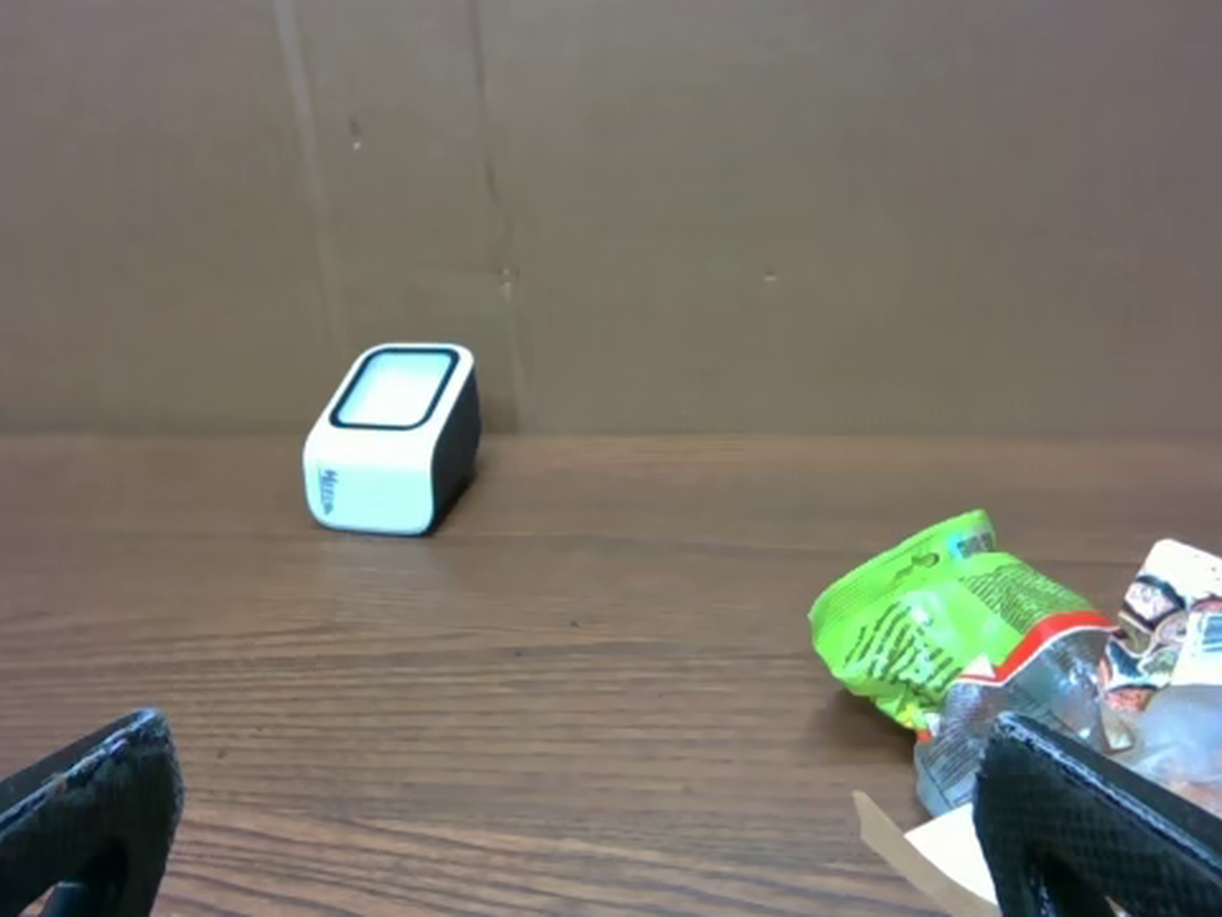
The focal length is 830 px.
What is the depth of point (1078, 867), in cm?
7.7
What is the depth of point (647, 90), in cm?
54.4
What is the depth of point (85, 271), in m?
0.687
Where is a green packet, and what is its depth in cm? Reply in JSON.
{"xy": [927, 615], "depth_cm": 33.9}
